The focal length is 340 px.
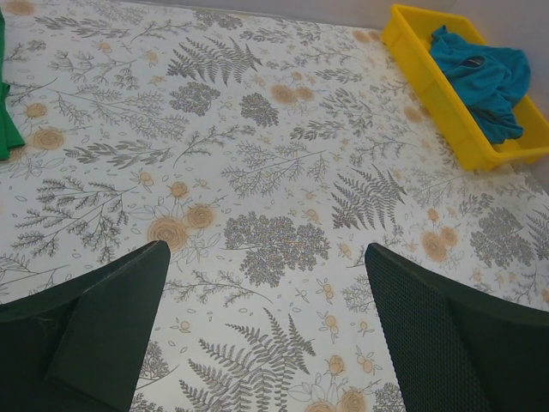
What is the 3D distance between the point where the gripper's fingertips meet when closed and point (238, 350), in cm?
20.7

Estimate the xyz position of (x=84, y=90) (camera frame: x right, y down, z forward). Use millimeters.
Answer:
(-214, -139, 389)

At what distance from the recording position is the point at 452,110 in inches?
22.97

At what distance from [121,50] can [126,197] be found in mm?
220

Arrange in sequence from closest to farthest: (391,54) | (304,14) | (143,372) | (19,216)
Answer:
(143,372) < (19,216) < (304,14) < (391,54)

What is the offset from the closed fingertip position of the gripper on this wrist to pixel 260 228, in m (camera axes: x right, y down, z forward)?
(-0.007, 0.004, 0.239)

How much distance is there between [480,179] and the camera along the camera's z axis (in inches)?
23.48

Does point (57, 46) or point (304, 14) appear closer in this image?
point (57, 46)

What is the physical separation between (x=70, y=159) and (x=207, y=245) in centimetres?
16.7

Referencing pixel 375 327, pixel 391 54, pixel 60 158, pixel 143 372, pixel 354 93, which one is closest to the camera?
pixel 143 372

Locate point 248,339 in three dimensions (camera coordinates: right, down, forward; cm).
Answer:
(-1.9, 12.7, 32.7)

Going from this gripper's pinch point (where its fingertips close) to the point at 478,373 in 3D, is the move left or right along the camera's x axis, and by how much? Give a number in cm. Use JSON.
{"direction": "right", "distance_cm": 4.5}

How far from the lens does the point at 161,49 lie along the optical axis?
0.46 m

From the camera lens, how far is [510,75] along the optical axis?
25.84 inches

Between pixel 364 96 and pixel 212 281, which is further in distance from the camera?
pixel 364 96

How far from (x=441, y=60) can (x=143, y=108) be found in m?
0.60

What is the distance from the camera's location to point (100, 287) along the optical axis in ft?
0.30

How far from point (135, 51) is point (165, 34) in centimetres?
6.1

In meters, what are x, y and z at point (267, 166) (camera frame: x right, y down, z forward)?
(-0.001, -0.054, 0.435)

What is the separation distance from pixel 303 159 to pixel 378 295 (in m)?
0.35

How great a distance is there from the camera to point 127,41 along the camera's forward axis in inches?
17.65

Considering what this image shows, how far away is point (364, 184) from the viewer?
0.48 meters

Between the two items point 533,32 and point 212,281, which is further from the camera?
point 533,32

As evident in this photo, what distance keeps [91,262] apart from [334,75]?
0.48 metres

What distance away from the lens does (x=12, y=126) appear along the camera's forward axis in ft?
1.09

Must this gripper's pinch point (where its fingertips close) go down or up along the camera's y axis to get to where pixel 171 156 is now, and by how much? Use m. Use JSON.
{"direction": "up", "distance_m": 0.079}

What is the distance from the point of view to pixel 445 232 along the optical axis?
0.50 metres
